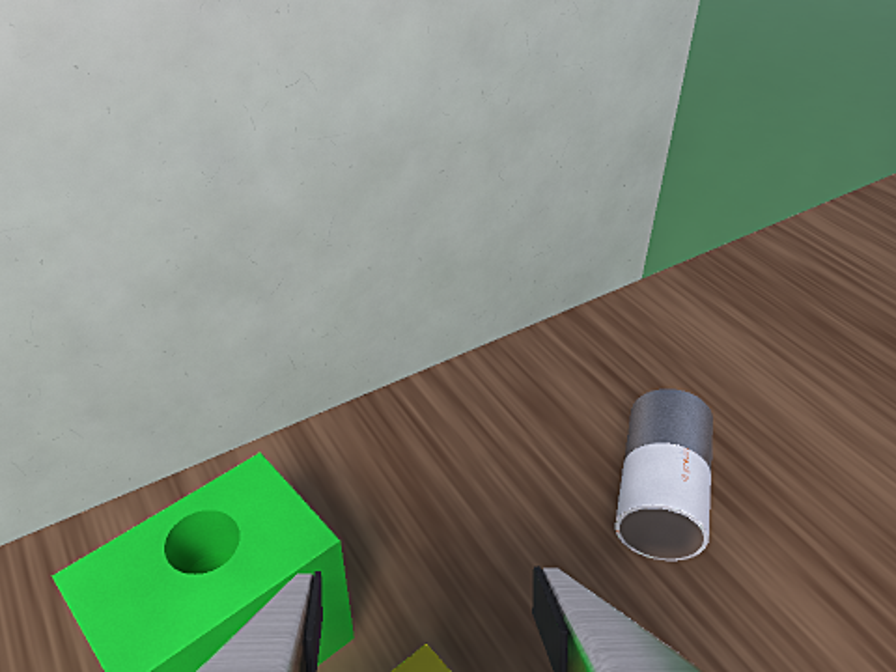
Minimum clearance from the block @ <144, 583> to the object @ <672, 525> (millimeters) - 104 millimetres
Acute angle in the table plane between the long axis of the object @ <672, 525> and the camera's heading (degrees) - 15°
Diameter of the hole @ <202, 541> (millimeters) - 23 millimetres
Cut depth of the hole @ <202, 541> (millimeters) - 24 millimetres
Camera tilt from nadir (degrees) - 48°
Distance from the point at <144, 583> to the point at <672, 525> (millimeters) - 183 millimetres
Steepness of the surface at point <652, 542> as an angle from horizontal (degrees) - 90°
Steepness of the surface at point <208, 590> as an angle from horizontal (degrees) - 0°
